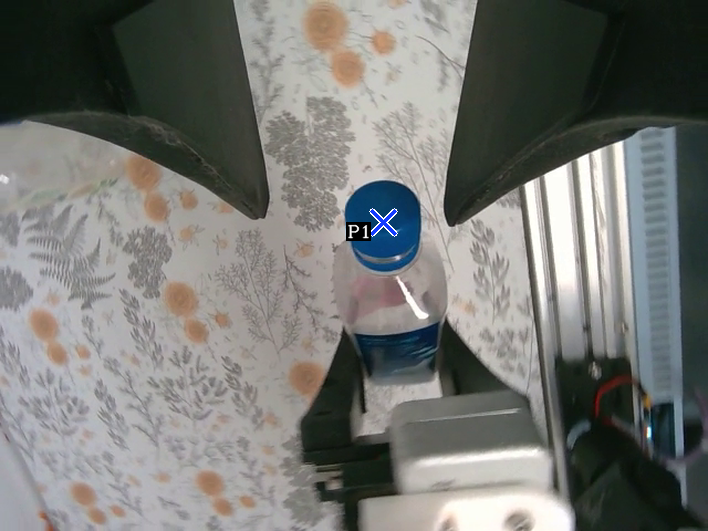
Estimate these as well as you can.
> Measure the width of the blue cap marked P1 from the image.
29 mm.
